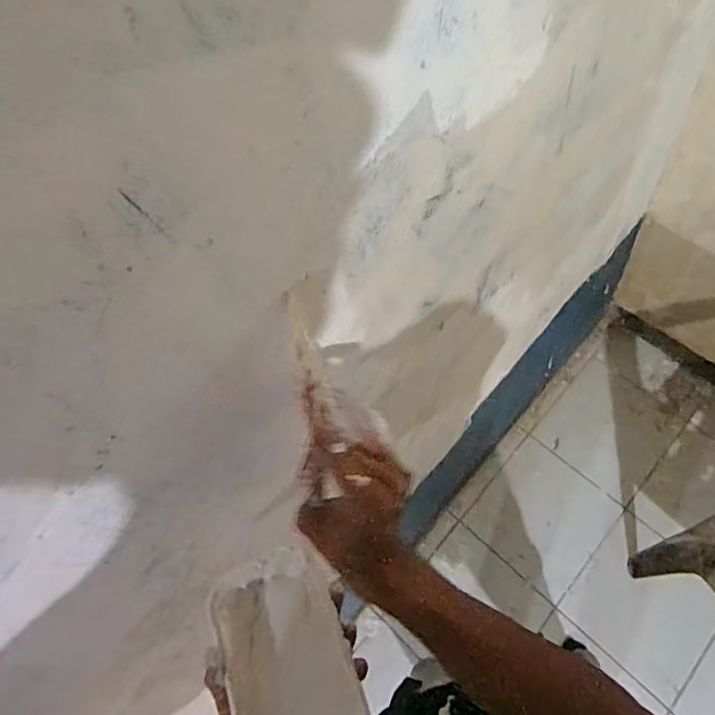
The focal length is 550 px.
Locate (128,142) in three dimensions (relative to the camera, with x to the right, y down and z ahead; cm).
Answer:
(-10.1, -9.7, 25.4)

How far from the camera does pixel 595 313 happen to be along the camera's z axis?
1.482 m

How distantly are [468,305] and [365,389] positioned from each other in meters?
0.191

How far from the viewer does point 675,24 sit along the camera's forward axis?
64.1 cm

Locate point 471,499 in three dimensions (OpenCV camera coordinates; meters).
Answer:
(0.314, 0.379, 1.491)

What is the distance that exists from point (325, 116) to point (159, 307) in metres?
0.149

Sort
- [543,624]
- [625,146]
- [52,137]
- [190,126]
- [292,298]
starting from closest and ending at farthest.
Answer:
[52,137] < [190,126] < [292,298] < [625,146] < [543,624]

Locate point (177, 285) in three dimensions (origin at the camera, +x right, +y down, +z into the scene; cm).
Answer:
(-10.2, -4.3, 33.1)

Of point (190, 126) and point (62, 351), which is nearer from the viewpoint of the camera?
point (190, 126)

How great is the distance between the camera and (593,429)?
1520 millimetres

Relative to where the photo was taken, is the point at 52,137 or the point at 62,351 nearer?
the point at 52,137

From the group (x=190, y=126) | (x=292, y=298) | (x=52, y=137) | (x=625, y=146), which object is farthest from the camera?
(x=625, y=146)

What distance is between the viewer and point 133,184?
27.0 centimetres

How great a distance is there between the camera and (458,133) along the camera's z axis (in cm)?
44.1

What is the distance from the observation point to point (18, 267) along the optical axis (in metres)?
0.259

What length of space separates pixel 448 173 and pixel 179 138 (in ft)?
0.863

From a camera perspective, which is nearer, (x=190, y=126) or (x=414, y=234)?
(x=190, y=126)

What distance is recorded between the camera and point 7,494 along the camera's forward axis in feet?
1.111

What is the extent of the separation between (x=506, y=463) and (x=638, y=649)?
535 millimetres

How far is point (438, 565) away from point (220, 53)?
135.6 centimetres

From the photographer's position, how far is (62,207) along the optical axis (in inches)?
10.00

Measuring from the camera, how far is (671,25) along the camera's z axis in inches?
24.95

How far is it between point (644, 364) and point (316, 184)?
1499mm
